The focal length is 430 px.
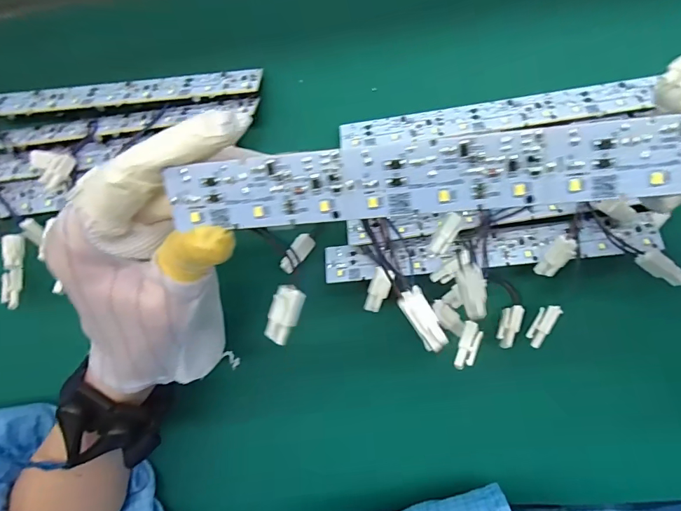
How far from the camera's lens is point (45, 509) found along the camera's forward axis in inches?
9.63

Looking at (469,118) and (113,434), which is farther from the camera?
(469,118)

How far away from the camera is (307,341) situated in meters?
0.318

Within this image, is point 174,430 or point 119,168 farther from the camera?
point 174,430

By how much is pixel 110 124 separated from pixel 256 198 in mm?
184

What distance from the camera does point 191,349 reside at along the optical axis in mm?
206

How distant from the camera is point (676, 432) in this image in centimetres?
28.1

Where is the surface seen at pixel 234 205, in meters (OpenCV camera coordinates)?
(-0.037, -0.018, 0.153)

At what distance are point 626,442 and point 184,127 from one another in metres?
0.339

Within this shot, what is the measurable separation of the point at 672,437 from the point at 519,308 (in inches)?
5.79

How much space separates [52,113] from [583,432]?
425 mm

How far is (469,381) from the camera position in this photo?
0.331m

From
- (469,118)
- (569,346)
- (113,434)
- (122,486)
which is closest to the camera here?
(113,434)

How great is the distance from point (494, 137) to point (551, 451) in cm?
27.5

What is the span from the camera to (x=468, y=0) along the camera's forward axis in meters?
0.336

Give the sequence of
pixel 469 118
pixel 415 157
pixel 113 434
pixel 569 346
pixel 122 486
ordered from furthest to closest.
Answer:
pixel 569 346
pixel 122 486
pixel 469 118
pixel 113 434
pixel 415 157

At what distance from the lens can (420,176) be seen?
0.141 metres

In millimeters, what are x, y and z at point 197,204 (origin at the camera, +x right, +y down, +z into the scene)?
(-50, -18, 154)

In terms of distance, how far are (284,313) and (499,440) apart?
0.227m

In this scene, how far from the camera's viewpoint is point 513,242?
0.255 m

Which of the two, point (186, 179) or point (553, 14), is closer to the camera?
point (186, 179)

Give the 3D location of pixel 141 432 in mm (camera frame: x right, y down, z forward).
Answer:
(-100, 89, 222)

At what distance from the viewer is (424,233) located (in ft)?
0.840
